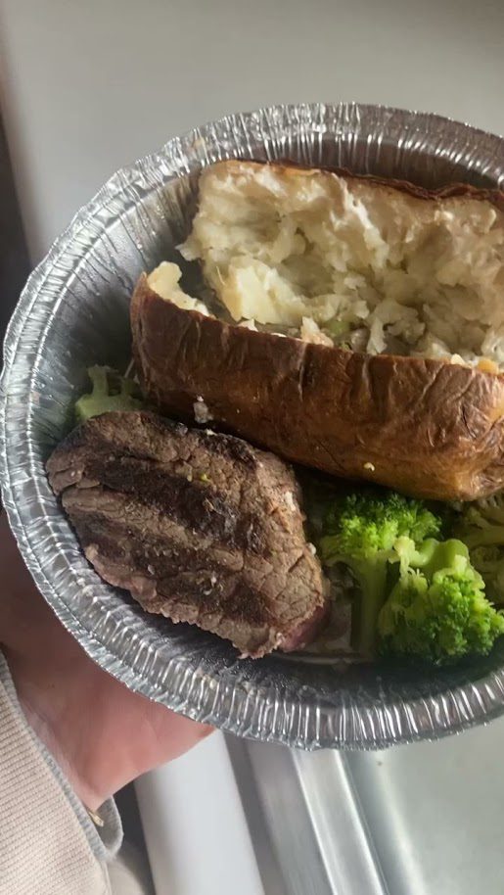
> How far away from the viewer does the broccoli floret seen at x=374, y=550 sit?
406 millimetres
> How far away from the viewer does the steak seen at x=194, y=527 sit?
400 millimetres
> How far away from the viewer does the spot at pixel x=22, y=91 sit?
497 millimetres
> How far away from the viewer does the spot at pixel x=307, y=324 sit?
420 millimetres
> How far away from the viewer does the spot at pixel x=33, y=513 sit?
418 millimetres
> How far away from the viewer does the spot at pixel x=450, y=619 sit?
395 millimetres
